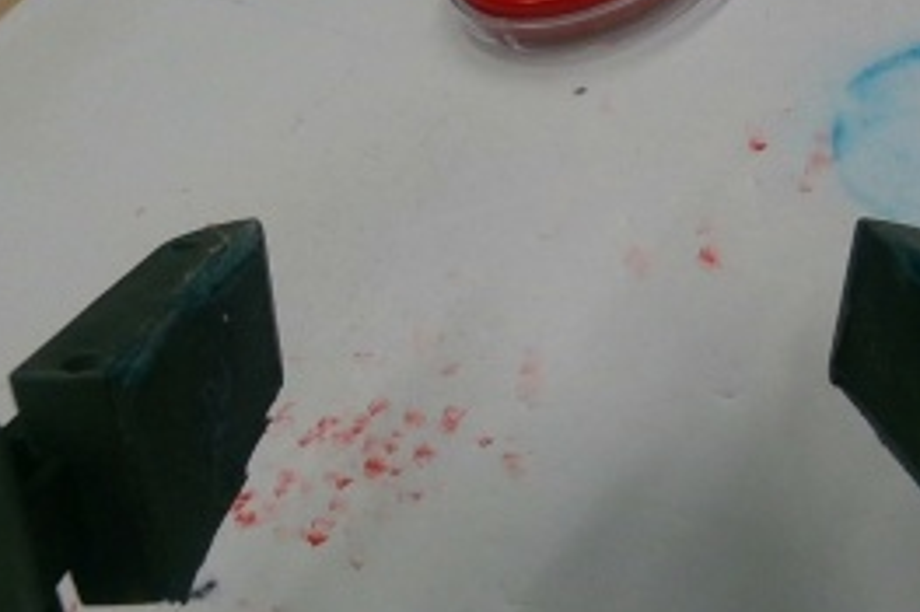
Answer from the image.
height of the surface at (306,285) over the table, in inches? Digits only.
0.0

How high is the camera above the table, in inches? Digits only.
4.8

